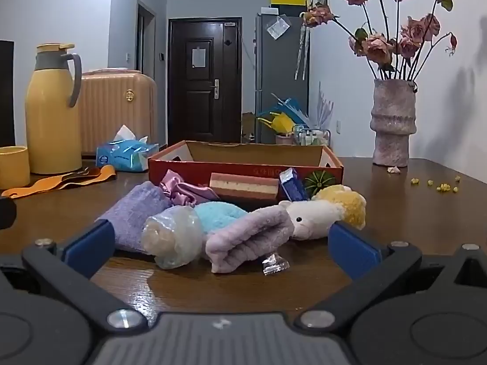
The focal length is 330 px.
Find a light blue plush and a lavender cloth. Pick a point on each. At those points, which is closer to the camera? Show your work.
Light blue plush: at (216, 214), depth ≈ 40.3 cm
Lavender cloth: at (257, 234), depth ≈ 33.8 cm
Depths: 33.8 < 40.3
Closer to the camera: lavender cloth
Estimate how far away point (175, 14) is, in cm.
492.7
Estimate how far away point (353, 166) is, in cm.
82.1
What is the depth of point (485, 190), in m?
0.557
